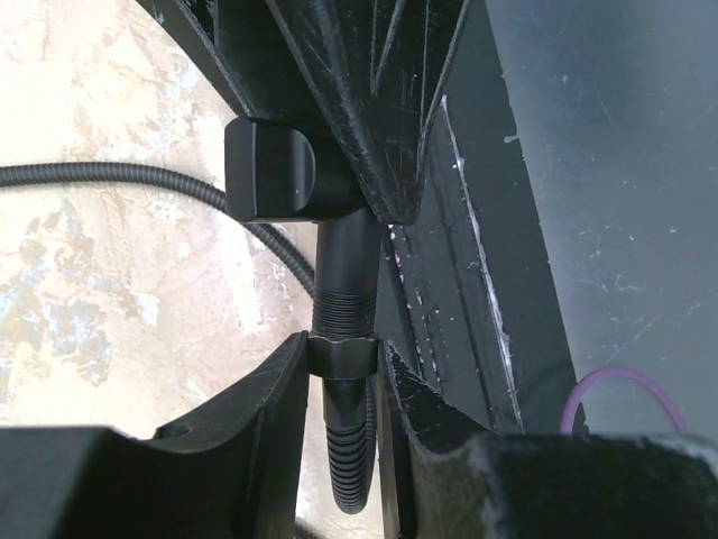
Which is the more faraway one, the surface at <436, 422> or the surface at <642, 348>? It would be the surface at <642, 348>.
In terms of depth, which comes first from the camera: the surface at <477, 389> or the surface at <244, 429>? The surface at <244, 429> is closest.
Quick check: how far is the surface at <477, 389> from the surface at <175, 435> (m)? Around 0.277 metres.
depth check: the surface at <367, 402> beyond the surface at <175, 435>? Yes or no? yes
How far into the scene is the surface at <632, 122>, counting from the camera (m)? 0.331 metres from the camera.
